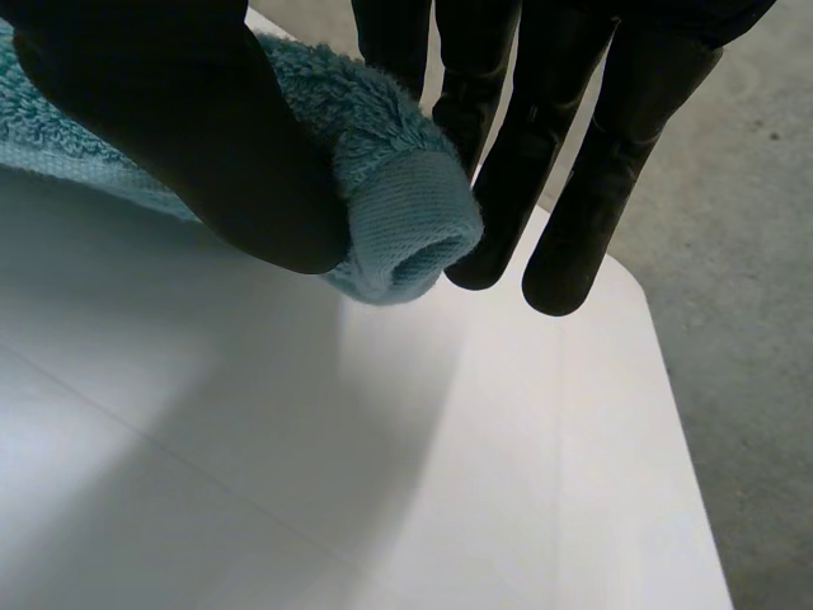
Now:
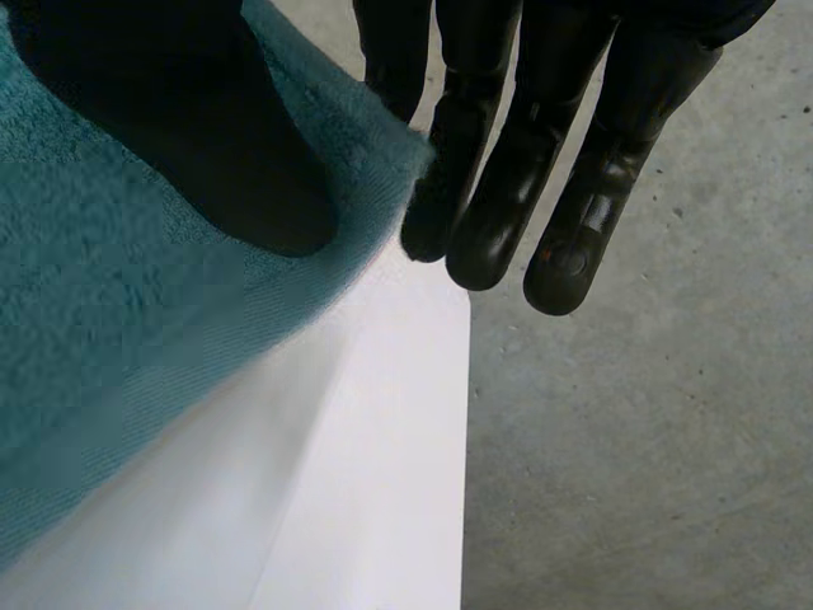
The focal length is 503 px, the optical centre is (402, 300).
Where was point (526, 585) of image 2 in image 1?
[776, 570]
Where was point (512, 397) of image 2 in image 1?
[708, 371]
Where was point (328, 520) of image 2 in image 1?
[588, 477]
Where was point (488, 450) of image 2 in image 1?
[694, 429]
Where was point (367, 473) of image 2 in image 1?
[605, 442]
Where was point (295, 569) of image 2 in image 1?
[578, 510]
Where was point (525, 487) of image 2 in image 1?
[746, 462]
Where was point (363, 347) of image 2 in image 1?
[569, 345]
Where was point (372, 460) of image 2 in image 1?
[605, 432]
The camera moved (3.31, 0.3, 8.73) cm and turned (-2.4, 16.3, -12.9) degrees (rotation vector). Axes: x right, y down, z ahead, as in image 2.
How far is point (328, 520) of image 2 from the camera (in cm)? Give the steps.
In image 1: (588, 477)
Lens distortion: small
Corrected for the turn = (588, 477) rotated by (2.4, -16.3, 12.9) degrees = (399, 465)
Parallax in x = 399 − 328 = 71 px
Pixels from centre = 399 − 402 = -3 px
Depth = (focal length × move right − pixels from centre × move ahead) / parallax = (503 × 3.31 − (-3) × 8.73) / 71 = (1664.93 − (-26.19)) / 71 = 1691.12 / 71 = 23.8 cm
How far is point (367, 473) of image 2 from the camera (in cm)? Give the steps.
In image 1: (605, 442)
Lens distortion: small
Corrected for the turn = (605, 442) rotated by (2.4, -16.3, 12.9) degrees = (421, 435)
Parallax in x = 421 − 367 = 54 px
Pixels from centre = 421 − 402 = 19 px
Depth = (focal length × move right − pixels from centre × move ahead) / parallax = (503 × 3.31 − 19 × 8.73) / 54 = (1664.93 − 165.87) / 54 = 1499.06 / 54 = 27.8 cm
